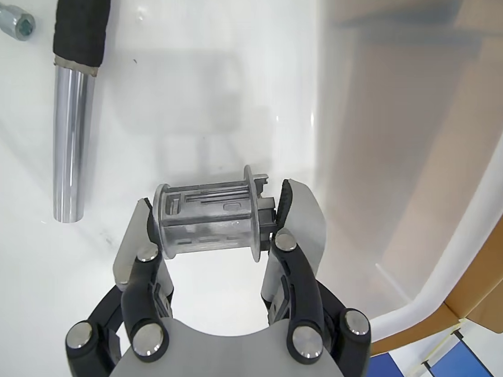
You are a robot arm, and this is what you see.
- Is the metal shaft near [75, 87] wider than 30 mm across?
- No.
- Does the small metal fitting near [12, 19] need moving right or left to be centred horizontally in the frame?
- Right.
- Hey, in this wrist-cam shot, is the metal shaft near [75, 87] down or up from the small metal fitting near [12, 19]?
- Down.
